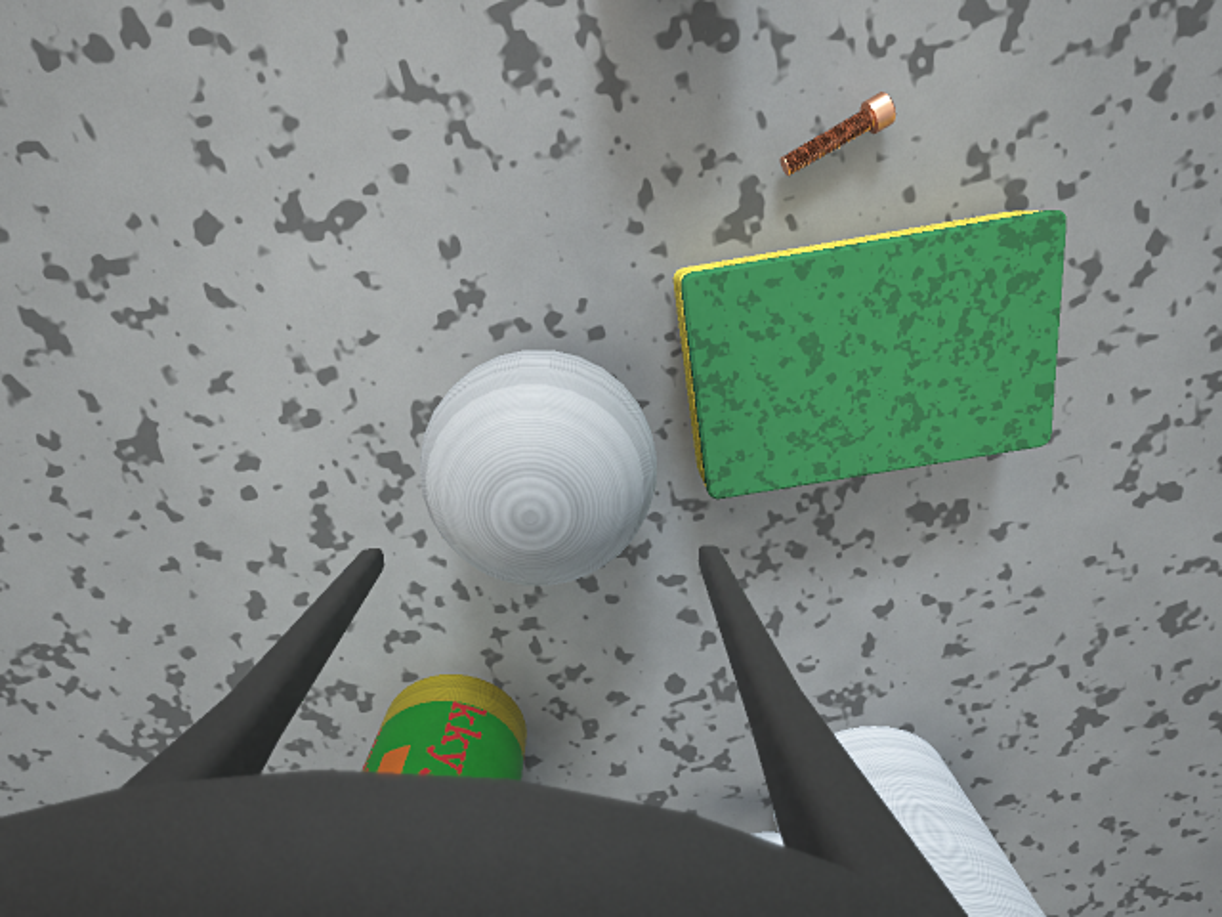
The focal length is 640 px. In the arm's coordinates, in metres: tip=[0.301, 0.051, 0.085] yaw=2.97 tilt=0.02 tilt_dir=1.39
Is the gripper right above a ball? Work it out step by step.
Ball: at (537, 467)
Spot straight below the gripper: (551, 496)
Gap right in the picture ≈ -0.002 m
Gap up in the picture ≈ 0.007 m
Picture right, in the arm's axes = (cos(yaw), sin(yaw)) = (cos(2.97), sin(2.97)) = (-0.985, 0.171)
Picture up, in the arm's axes = (-sin(yaw), cos(yaw)) = (-0.171, -0.985)
Move = gap right × picture right + gap up × picture up = -0.002 × (-0.985, 0.171) + 0.007 × (-0.171, -0.985) = (0.001, -0.007) m
Goal = tip + move = (0.301, 0.051) + (0.001, -0.007) = (0.302, 0.044) m
Distance to move = √(0.001² + (-0.007)²) = 0.007 m
Lined up (within 0.02 m)? 0.007 < 0.02, so yes
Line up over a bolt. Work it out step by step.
Bolt: at (837, 136)
Spot straight below the gripper: (551, 496)
Gap right in the picture ≈ 0.080 m
Gap up in the picture ≈ 0.085 m
Picture right, in the arm's axes = (cos(yaw), sin(yaw)) = (cos(2.97), sin(2.97)) = (-0.985, 0.171)
Picture up, in the arm's axes = (-sin(yaw), cos(yaw)) = (-0.171, -0.985)
Move = gap right × picture right + gap up × picture up = 0.080 × (-0.985, 0.171) + 0.085 × (-0.171, -0.985) = (-0.093, -0.070) m
Goal = tip + move = (0.301, 0.051) + (-0.093, -0.070) = (0.208, -0.019) m
Distance to move = √((-0.093)² + (-0.070)²) = 0.116 m
Already lined up (within 0.02 m)? 0.116 ≥ 0.02, so no
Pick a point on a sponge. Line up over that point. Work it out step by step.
Sponge: at (873, 352)
Spot straight below the gripper: (551, 496)
Gap right in the picture ≈ 0.092 m
Gap up in the picture ≈ 0.027 m
Picture right, in the arm's axes = (cos(yaw), sin(yaw)) = (cos(2.97), sin(2.97)) = (-0.985, 0.171)
Picture up, in the arm's axes = (-sin(yaw), cos(yaw)) = (-0.171, -0.985)
Move = gap right × picture right + gap up × picture up = 0.092 × (-0.985, 0.171) + 0.027 × (-0.171, -0.985) = (-0.095, -0.011) m
Goal = tip + move = (0.301, 0.051) + (-0.095, -0.011) = (0.206, 0.040) m
Distance to move = √((-0.095)² + (-0.011)²) = 0.096 m
Already lined up (within 0.02 m)? 0.096 ≥ 0.02, so no
